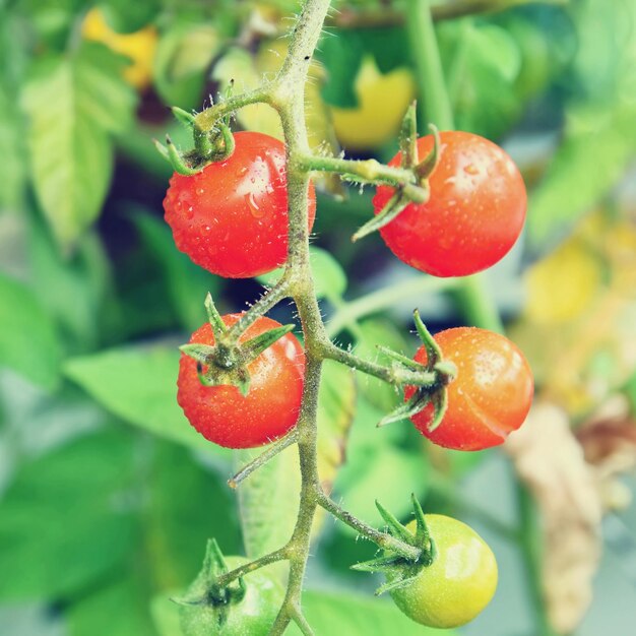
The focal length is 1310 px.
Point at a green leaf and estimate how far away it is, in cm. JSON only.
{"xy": [75, 134], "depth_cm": 34.3}
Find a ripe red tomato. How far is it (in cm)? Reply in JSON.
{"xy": [235, 209], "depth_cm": 21.0}
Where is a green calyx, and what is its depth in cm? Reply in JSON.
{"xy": [411, 166], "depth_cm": 20.2}
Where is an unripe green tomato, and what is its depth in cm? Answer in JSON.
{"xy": [450, 576], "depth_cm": 21.9}
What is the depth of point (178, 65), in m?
0.314
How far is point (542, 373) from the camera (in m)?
0.425
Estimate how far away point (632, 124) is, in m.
0.383
